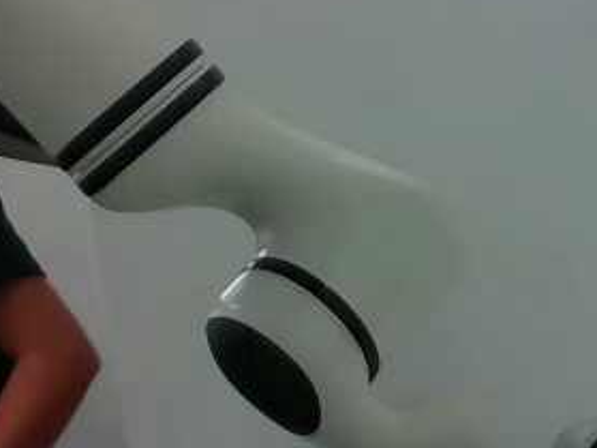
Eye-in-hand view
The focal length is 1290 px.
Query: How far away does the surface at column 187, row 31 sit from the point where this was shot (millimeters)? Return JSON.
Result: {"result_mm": 837}
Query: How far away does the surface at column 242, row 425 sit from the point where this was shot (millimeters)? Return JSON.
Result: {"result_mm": 816}
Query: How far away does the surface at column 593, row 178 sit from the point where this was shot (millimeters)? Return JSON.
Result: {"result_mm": 778}
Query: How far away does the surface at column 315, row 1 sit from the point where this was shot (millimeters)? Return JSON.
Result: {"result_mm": 822}
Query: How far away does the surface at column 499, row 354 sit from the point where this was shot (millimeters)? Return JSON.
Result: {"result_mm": 780}
